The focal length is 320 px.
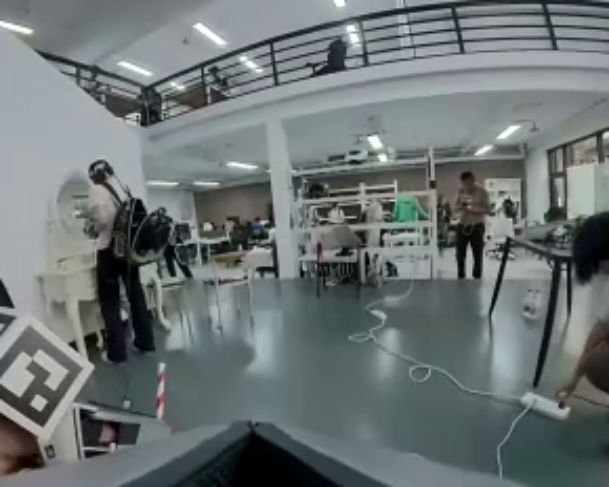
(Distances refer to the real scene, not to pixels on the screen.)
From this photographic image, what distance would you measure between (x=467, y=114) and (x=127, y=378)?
4.94 m

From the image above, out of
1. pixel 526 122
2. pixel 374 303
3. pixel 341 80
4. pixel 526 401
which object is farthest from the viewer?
pixel 526 122

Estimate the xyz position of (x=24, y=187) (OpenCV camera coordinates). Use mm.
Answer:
(-1889, -436, 1676)

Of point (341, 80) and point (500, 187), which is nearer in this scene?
point (341, 80)

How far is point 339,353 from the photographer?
2052 millimetres

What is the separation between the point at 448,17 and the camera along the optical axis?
10.943ft

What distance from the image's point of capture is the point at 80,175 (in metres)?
2.18

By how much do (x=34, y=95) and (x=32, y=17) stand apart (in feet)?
17.24

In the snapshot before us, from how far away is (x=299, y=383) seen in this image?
1.70 m

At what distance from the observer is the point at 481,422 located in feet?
4.01

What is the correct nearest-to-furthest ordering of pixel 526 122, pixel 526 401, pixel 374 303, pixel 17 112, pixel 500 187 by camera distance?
pixel 526 401 → pixel 17 112 → pixel 374 303 → pixel 526 122 → pixel 500 187

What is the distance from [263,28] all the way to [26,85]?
5.91 metres

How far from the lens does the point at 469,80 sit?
3.30 meters

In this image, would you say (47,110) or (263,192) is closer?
(47,110)

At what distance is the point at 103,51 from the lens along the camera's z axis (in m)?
5.08

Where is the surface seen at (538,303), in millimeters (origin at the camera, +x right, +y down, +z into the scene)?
(1935, 443, 2341)

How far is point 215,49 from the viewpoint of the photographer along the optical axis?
6.84m

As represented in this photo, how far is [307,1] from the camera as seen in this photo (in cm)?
548.1

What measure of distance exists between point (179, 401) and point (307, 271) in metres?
3.24

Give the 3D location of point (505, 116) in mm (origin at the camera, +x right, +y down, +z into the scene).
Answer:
(2867, -1827, 4156)

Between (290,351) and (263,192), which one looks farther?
(263,192)

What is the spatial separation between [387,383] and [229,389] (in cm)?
88.2

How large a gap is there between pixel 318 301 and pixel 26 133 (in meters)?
2.98
